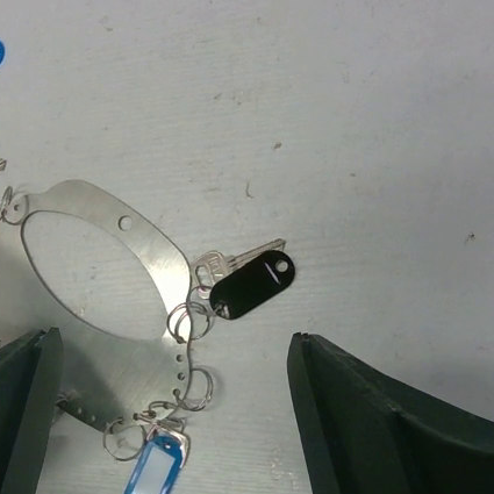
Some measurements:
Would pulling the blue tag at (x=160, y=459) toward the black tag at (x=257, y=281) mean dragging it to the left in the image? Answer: No.
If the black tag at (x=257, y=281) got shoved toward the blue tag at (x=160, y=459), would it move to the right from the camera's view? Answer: No.
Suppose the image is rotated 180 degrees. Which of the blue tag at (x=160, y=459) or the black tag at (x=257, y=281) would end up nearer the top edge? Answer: The blue tag.
